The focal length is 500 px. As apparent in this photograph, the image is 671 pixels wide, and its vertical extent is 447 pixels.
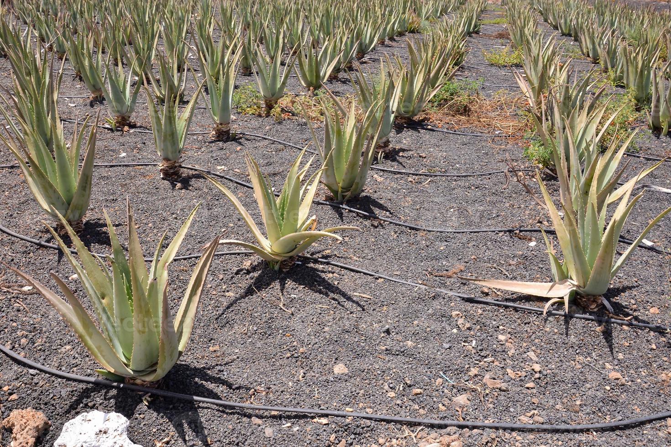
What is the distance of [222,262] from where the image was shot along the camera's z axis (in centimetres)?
233

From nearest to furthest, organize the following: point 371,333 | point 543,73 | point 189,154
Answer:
point 371,333
point 189,154
point 543,73

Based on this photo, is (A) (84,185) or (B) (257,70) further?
(B) (257,70)

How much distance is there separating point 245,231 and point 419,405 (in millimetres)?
1287

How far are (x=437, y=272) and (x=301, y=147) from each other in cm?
167

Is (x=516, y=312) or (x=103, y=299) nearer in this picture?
(x=103, y=299)

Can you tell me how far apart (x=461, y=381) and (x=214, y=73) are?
3.60 m

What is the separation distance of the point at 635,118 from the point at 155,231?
13.4 feet

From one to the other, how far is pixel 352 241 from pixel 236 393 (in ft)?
3.59

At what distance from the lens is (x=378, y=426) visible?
159 centimetres

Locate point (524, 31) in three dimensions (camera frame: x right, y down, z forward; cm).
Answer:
(249, -254, 659)

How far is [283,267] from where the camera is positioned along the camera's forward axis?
2.25 meters

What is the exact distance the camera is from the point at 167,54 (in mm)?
5031

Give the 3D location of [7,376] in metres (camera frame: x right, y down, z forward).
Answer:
(-1.08, 0.51, 1.65)

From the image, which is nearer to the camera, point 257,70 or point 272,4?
point 257,70

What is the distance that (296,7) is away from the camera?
6844 millimetres

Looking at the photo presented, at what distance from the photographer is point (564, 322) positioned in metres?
2.03

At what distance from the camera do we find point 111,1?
6652mm

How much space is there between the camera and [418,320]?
2029 millimetres

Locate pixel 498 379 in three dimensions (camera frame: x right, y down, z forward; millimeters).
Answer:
(580, 555, 1773)

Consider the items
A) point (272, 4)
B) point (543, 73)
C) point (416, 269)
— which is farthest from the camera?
point (272, 4)

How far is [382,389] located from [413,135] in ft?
8.84

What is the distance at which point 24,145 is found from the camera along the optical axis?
2.31m
